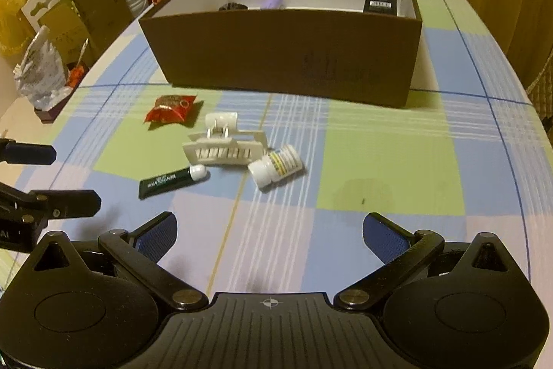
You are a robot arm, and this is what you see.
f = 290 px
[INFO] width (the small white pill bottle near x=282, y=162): 1.0 in
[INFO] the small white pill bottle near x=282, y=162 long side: 1.8 in
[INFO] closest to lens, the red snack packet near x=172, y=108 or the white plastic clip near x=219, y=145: the white plastic clip
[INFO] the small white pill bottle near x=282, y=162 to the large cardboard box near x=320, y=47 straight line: 4.9 in
